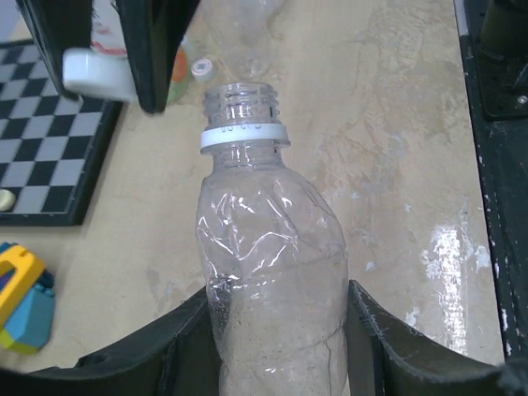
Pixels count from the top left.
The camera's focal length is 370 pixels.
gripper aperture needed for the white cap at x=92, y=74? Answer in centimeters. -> 1.6 cm.
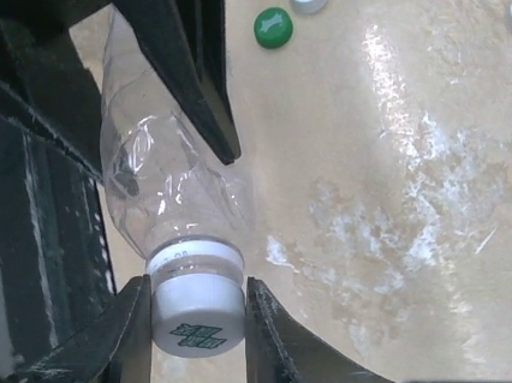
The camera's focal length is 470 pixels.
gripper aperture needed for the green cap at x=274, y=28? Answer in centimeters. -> 3.0 cm.
